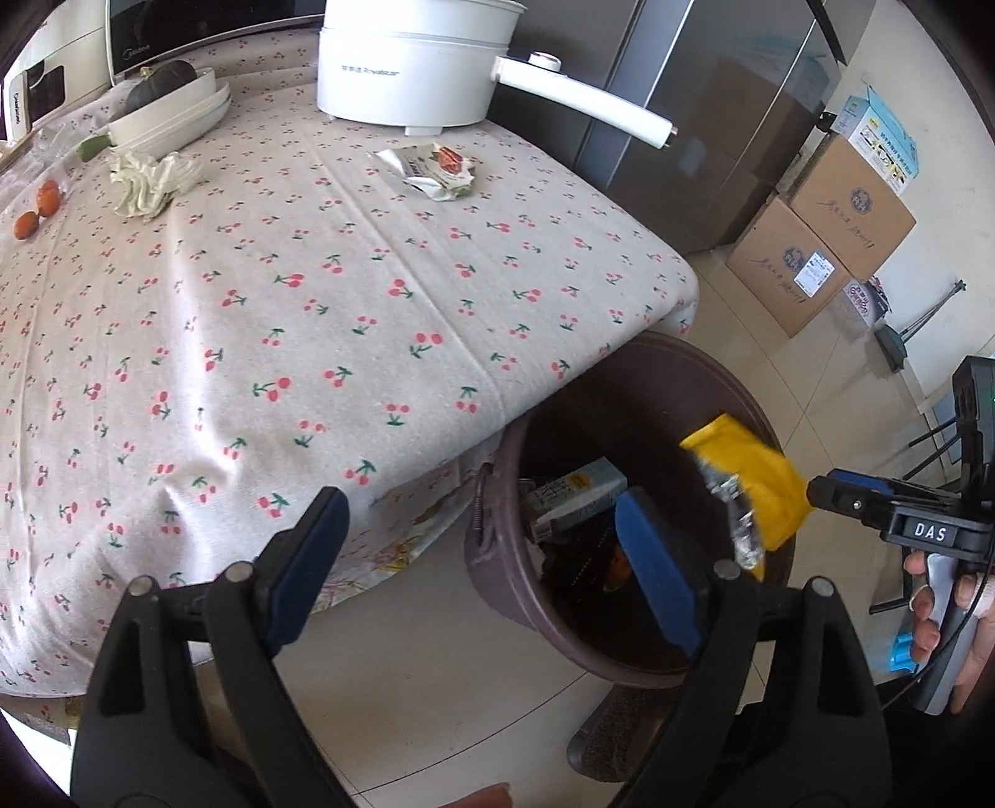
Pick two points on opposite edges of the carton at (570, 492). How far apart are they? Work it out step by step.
Real span ~ 5.4 cm
Endpoints: (561, 476), (585, 520)
Span in pixels = sqrt((585 - 561)**2 + (520 - 476)**2) = 50 px
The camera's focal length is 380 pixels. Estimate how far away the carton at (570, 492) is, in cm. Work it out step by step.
Distance from the camera = focal length * real span / span in pixels = 380 * 5.4 / 50 = 41.0 cm
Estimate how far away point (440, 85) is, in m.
0.296
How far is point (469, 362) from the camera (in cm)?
18.7
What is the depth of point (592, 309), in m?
0.232
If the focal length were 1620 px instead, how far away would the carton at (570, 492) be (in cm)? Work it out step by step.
Distance from the camera = focal length * real span / span in pixels = 1620 * 5.4 / 50 = 175.0 cm
